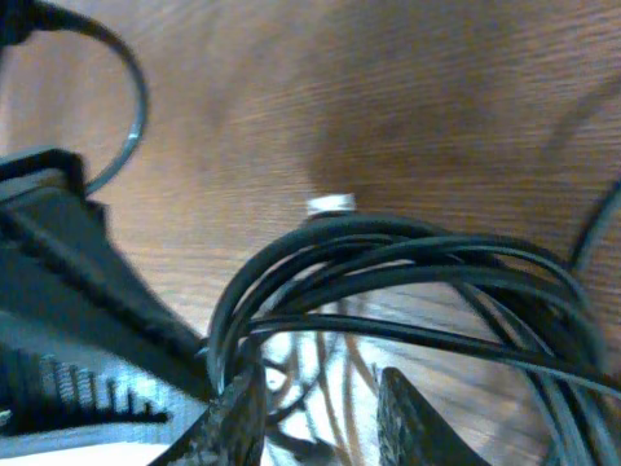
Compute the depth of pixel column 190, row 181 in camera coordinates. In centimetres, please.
25.7 centimeters
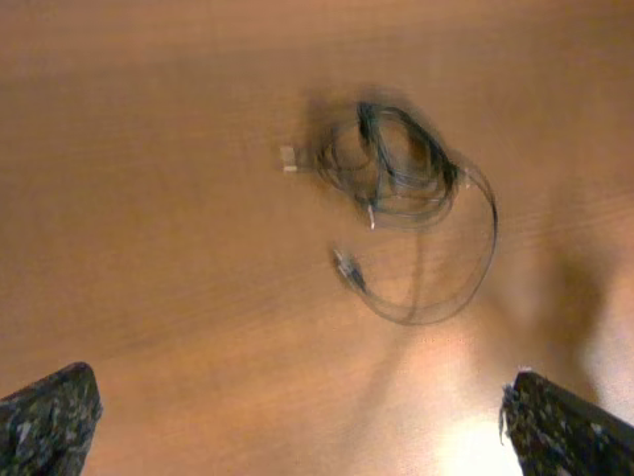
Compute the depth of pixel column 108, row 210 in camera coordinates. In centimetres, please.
36.3 centimeters
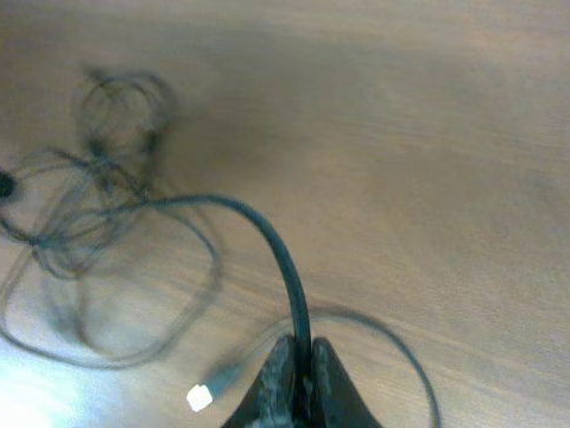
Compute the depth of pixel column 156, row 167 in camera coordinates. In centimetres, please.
37.5 centimeters
